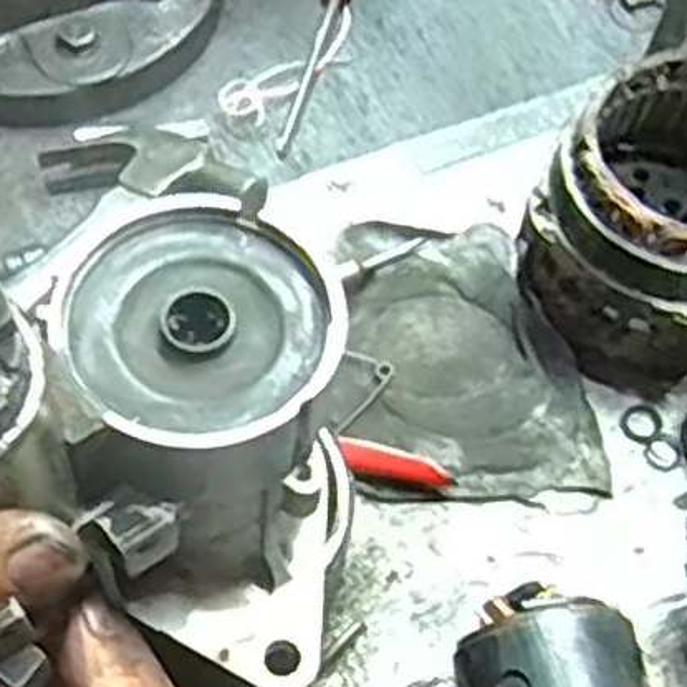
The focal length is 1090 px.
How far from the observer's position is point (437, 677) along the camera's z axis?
1.703 ft

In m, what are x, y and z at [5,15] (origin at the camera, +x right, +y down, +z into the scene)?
(-0.210, -0.201, 0.690)

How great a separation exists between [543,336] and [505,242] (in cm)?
7.3

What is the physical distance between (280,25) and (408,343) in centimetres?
29.7

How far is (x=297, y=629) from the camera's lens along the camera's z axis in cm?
37.8

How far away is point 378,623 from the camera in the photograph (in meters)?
0.53

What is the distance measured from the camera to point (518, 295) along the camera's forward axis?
24.17 inches

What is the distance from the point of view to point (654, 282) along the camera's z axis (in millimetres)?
535

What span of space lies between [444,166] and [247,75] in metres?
0.15

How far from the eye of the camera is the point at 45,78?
0.69 metres

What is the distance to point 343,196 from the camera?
67.3 cm

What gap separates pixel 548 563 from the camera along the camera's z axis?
1.825 ft

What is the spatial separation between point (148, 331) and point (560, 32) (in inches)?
22.85

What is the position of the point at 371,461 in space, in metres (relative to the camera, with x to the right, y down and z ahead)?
(0.014, 0.060, 0.553)

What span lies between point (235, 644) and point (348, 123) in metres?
0.45

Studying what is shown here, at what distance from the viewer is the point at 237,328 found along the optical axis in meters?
0.32

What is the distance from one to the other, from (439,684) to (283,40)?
0.46m

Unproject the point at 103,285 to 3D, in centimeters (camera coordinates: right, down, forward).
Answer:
(-7.0, -1.6, 31.8)
